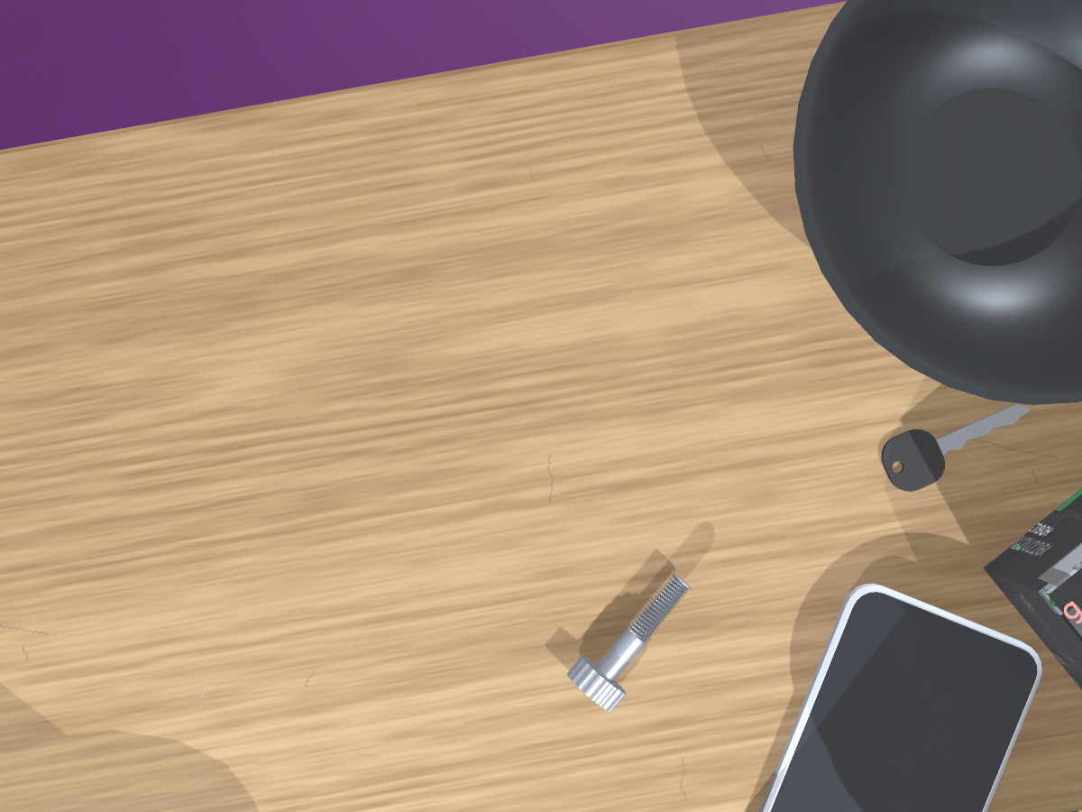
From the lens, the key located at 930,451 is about 22.6 in away.
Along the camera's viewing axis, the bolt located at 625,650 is 22.2 in out.
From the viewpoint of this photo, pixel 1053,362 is 21.4 in away.
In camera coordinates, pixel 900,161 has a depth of 22.4 in.
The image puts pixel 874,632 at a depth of 22.4 in.
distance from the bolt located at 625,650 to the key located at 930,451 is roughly 4.8 in
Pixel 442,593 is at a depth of 22.7 in.
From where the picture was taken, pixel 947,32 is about 22.0 in away.
